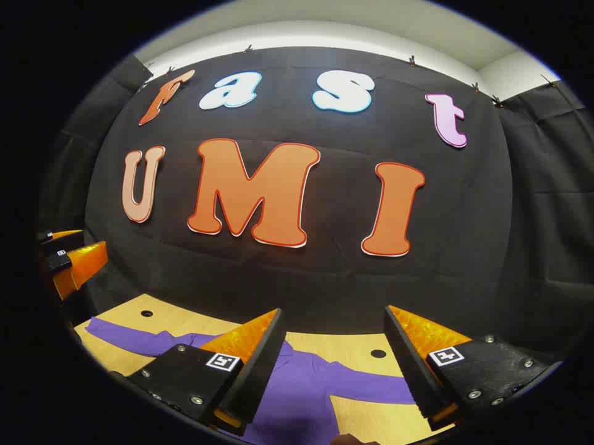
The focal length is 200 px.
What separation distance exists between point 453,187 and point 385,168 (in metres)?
0.260

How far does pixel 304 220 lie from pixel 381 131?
0.367m

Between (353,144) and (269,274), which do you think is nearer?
(353,144)

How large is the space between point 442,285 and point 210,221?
0.788 m

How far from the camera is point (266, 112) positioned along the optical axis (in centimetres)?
49.7

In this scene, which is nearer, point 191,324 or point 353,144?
point 353,144

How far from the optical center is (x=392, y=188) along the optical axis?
19.31 inches

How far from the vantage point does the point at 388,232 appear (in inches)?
19.99

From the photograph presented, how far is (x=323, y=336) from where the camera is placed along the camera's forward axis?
1.947 ft

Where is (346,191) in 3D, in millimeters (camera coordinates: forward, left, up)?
(498, -126, 93)

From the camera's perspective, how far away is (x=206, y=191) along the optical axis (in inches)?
19.93

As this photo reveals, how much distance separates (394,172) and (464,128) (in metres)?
0.419

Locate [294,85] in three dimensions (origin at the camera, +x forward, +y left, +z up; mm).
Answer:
(495, 32, 499)

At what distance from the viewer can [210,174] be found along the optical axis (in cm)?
50.0

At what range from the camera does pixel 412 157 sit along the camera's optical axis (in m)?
0.480

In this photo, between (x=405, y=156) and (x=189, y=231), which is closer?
(x=405, y=156)

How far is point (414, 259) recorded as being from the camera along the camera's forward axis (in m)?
0.520

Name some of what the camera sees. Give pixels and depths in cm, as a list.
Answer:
- table (357, 347): 51.9 cm
